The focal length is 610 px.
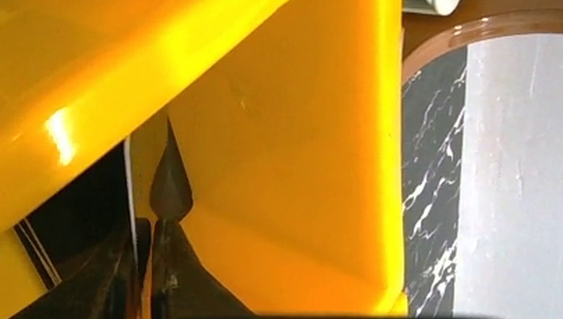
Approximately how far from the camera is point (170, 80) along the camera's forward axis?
0.079 metres

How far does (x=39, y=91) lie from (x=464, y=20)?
0.212 meters

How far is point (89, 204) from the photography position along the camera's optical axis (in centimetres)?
16.2

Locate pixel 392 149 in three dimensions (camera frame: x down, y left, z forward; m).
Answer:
(-0.002, -0.024, 0.141)

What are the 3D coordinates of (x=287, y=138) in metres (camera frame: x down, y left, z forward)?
(-0.005, -0.001, 0.151)

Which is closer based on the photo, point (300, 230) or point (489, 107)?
point (300, 230)

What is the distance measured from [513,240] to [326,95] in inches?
18.17

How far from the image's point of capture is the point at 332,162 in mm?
148

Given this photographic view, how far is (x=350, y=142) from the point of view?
14.0cm

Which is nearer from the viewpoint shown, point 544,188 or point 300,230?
point 300,230

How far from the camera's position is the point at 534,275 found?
1.843 ft

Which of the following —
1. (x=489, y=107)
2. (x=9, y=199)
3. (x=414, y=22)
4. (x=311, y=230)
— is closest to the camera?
(x=9, y=199)

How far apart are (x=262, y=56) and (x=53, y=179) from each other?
0.077 meters

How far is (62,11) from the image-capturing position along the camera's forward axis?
0.338 feet

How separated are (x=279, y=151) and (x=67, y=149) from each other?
0.090 m

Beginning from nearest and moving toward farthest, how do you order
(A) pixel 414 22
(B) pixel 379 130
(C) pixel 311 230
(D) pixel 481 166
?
(B) pixel 379 130, (C) pixel 311 230, (A) pixel 414 22, (D) pixel 481 166

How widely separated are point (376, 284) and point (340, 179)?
3.6 cm

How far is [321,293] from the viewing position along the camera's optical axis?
0.169 meters

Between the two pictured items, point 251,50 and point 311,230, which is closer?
point 251,50

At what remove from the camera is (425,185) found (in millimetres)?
436

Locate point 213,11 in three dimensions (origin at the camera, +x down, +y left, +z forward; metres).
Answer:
(-0.020, 0.009, 0.081)

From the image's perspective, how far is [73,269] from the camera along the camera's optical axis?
167 millimetres

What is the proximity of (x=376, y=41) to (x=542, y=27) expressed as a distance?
154 millimetres
